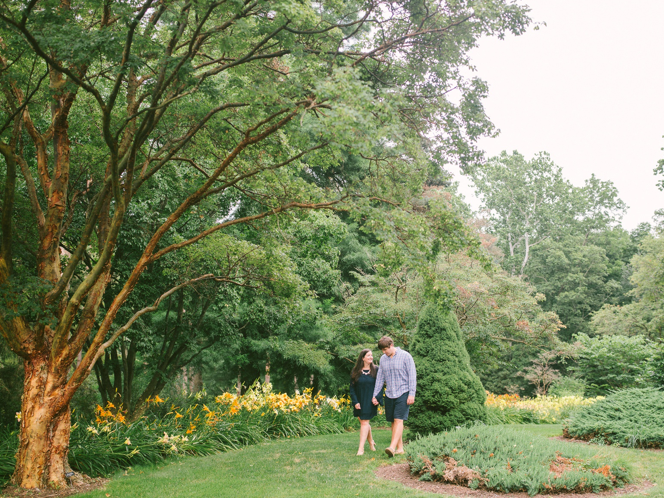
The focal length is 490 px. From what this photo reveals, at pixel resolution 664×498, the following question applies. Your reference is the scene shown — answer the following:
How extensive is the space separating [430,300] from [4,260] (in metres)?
5.17

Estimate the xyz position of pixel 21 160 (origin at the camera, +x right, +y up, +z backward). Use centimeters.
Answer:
(-398, 114, -651)

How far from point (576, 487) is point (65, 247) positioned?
897 cm

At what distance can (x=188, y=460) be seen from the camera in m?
7.47

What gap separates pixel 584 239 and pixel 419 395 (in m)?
30.1

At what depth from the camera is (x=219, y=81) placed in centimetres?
903

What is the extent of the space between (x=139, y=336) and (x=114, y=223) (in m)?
4.57

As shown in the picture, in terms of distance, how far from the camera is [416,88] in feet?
22.9

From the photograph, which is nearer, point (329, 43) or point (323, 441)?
point (329, 43)

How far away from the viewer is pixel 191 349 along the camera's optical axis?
11.6 meters

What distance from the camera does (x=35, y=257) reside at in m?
8.49

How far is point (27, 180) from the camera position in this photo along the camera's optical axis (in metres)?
6.42

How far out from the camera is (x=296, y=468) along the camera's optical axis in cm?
630

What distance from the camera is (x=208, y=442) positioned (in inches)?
324

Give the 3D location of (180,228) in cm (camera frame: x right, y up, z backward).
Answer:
(-318, 43, -1050)

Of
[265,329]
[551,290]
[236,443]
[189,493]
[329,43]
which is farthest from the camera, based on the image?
[551,290]

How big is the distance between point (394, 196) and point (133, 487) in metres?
4.71

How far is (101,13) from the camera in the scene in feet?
23.8

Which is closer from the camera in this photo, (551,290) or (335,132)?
(335,132)

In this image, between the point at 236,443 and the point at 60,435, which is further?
the point at 236,443

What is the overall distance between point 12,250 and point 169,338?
6592 mm

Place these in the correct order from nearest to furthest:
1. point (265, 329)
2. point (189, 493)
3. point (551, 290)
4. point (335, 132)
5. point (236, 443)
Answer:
point (335, 132) → point (189, 493) → point (236, 443) → point (265, 329) → point (551, 290)

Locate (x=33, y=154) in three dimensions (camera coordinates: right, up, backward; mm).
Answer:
(-5493, 1742, -9331)
